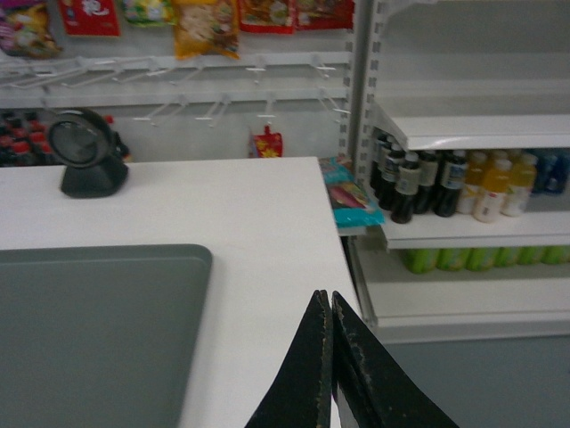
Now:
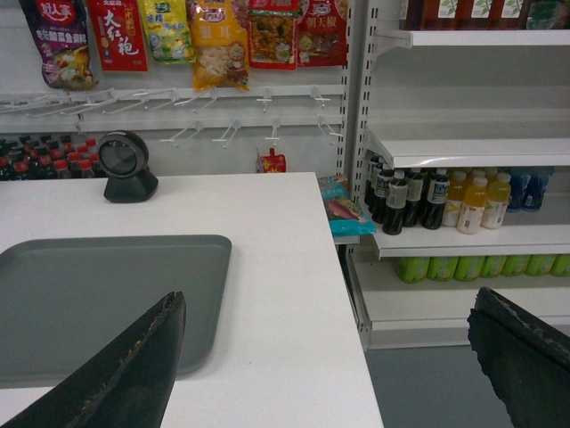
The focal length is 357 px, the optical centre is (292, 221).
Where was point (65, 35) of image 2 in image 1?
out of view
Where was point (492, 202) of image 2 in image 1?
[513, 187]
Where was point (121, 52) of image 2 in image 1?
[87, 11]
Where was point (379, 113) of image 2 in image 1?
[390, 85]
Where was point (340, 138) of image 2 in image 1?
[344, 114]
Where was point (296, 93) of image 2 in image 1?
[293, 61]
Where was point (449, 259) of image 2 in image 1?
[461, 249]
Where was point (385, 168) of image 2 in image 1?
[395, 148]
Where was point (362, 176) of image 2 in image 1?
[368, 157]
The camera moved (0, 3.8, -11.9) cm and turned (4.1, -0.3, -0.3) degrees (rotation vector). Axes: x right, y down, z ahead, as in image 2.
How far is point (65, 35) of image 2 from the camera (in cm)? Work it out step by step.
In image 1: out of view, so can't triangulate
Depth: about 98.3 cm
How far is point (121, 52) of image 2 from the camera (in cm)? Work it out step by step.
In image 1: (87, 11)
Lens distortion: small
Corrected for the turn = (87, 11) rotated by (-4.1, 0.3, 0.3) degrees = (98, 44)
Parallax in x = 98 - 121 = -23 px
Pixels from centre = 98 - 292 = -194 px
Depth = (focal length * move right - pixels from centre * move ahead) / parallax = (357 * 0 - (-194) * (-11.9)) / (-23) = (0 - 2308.6) / (-23) = -2308.6 / (-23) = 100.4 cm
